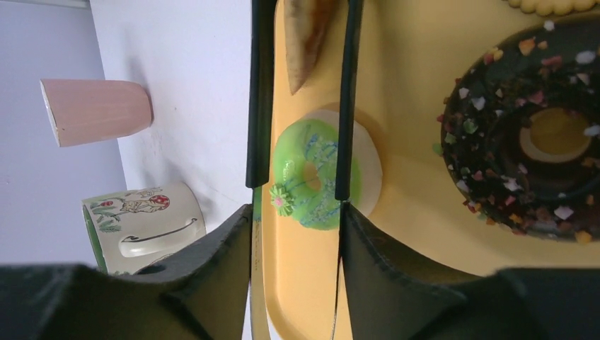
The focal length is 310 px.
Query: If someone denied that the pink mug at (95,111) is farther from the camera than the brown pastry, would they be right or wrong?
[A] wrong
[B] right
Result: [A] wrong
Query: After the wrist spins the camera half a turn around its viewing axis, where would the patterned mug at (141,223) be relative to the chocolate sprinkled doughnut at (527,134): left or right?
[A] left
[B] right
Result: [B] right
Query: Turned upside down by a half turn, would the image show the pink mug at (95,111) in its right half?
[A] yes
[B] no
Result: [A] yes
Query: Which side of the brown pastry, right or left as the camera sees it, would you poke so that it slides closer to the pink mug at (95,111)?
[A] right
[B] left
Result: [A] right
Query: A cursor meant for the brown pastry was placed on the patterned mug at (141,223) by mistake. Which direction, as seen in this photo, corrects it: right or left?
[A] left
[B] right
Result: [B] right
